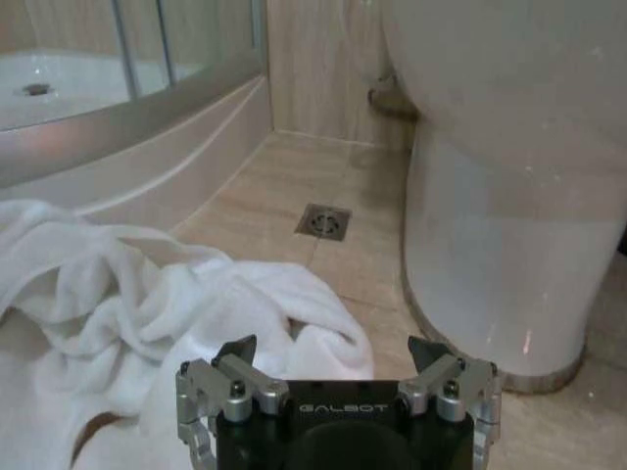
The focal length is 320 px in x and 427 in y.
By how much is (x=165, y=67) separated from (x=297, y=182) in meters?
0.351

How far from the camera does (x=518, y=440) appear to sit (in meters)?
0.380

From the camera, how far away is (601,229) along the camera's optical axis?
0.340 meters

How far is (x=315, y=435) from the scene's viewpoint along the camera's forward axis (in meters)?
0.110

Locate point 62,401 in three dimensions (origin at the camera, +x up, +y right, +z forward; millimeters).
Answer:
(-137, -284, 349)

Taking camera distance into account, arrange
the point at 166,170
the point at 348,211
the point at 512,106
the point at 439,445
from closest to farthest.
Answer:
the point at 439,445
the point at 512,106
the point at 166,170
the point at 348,211

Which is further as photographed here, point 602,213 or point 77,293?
point 77,293

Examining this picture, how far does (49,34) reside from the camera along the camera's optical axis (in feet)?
3.536

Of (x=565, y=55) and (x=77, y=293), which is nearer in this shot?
(x=565, y=55)

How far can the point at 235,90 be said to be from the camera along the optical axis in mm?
839

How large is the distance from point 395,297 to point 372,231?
0.157 m

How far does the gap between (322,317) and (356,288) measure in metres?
0.205

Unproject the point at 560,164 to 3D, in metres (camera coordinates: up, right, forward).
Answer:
(0.052, 0.226, 0.291)

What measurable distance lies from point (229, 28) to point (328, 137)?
0.368 metres

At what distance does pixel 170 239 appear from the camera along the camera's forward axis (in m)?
0.502

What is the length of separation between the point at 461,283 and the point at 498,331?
65 mm

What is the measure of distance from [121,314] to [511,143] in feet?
1.533

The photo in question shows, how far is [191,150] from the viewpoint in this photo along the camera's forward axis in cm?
68.0

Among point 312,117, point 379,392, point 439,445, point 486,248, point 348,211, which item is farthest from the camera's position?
point 312,117

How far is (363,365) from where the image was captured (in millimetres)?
357

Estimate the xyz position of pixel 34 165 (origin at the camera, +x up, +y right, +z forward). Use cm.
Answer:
(8.2, -42.8, 47.7)

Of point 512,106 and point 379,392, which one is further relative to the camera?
point 512,106

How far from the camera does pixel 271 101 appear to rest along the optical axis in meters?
0.998
